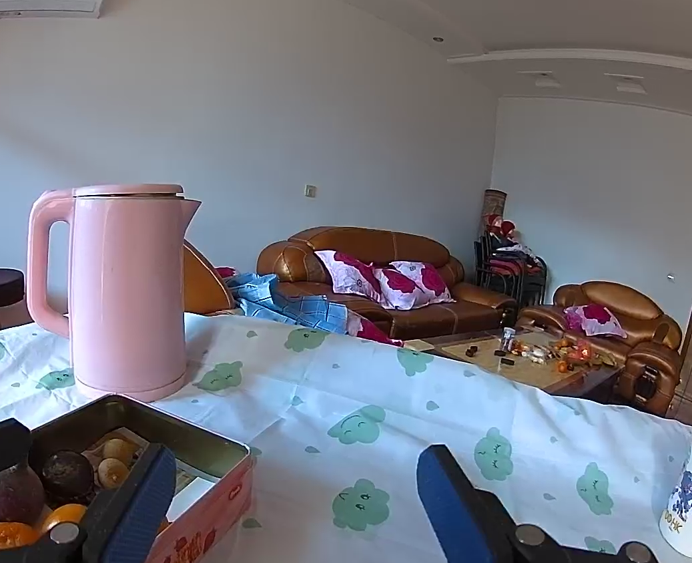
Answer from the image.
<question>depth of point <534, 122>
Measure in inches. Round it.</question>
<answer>~164 in</answer>
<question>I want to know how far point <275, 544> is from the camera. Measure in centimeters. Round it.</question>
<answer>~23 cm</answer>
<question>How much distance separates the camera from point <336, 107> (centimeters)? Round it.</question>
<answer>~310 cm</answer>
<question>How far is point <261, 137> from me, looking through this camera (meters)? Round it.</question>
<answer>~2.73 m</answer>
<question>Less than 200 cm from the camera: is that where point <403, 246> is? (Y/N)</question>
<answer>N</answer>
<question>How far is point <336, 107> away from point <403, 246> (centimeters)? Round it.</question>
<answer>~128 cm</answer>
